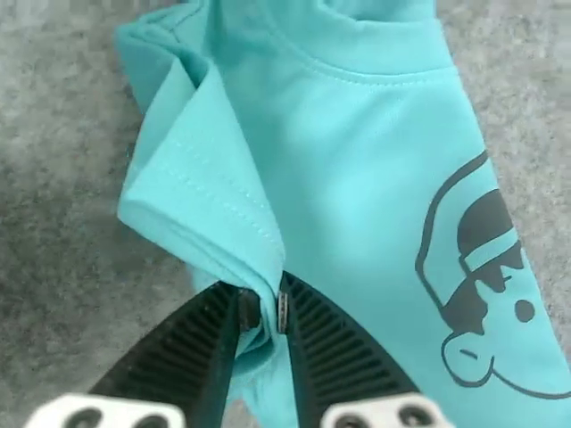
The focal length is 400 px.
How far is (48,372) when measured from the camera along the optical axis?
172 mm

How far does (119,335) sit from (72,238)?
4.6cm

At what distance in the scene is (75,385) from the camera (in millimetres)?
174

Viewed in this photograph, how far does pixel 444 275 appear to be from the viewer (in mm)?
182

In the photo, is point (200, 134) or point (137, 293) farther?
point (137, 293)

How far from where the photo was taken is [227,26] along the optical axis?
0.516 feet

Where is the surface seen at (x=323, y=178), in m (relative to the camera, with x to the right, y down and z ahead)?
(0.012, -0.015, 0.170)

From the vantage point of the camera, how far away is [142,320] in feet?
0.577

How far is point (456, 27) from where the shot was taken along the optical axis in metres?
0.185

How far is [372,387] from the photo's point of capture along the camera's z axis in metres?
0.083

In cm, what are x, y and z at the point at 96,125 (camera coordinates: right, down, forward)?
(-8.1, -3.6, 16.5)

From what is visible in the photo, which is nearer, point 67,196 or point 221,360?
point 221,360

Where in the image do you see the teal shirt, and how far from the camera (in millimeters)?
(357,160), 171 millimeters

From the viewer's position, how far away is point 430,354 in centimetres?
18.5

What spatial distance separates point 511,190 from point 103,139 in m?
0.188

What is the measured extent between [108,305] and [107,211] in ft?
0.132

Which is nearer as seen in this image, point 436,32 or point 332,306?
point 332,306

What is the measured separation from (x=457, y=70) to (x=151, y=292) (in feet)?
0.560
